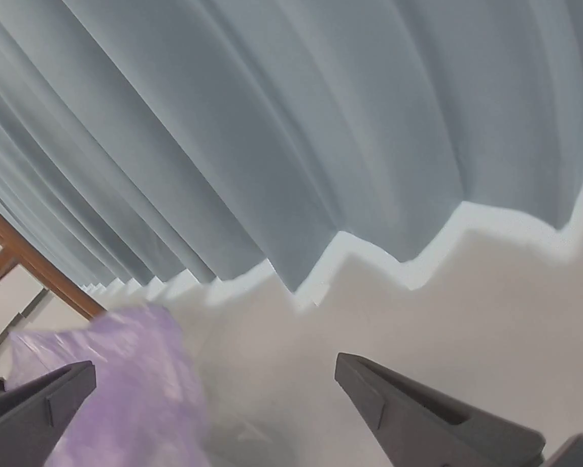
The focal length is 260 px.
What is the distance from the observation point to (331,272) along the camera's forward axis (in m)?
0.471

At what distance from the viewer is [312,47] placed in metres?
0.221

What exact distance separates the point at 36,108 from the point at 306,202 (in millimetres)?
637

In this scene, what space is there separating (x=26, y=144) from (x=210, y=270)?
62.9 cm

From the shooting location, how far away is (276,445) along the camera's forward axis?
27.6 cm

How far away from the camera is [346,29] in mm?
228

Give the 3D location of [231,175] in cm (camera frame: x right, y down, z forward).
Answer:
(-7.8, -7.9, 34.2)

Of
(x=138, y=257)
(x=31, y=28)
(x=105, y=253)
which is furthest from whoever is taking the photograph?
(x=105, y=253)

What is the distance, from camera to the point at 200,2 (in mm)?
271

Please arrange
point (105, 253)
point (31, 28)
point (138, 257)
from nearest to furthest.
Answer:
point (31, 28) → point (138, 257) → point (105, 253)

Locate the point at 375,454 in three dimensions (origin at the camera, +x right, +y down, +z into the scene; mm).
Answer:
(103, 225, 229)

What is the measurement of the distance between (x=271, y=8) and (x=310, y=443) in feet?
1.525

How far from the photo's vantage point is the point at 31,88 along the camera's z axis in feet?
0.952

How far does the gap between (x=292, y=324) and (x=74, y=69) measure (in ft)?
1.856

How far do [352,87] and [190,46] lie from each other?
0.222 meters

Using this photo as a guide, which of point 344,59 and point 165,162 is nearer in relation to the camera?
point 344,59

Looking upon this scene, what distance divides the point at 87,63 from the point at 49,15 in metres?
0.129

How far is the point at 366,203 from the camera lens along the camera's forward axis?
0.358 meters

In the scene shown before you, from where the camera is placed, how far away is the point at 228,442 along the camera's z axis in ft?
0.976

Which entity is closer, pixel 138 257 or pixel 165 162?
pixel 165 162

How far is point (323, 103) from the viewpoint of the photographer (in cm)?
27.7

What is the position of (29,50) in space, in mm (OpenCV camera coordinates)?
(-430, -336, 248)

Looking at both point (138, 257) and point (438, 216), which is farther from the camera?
point (138, 257)
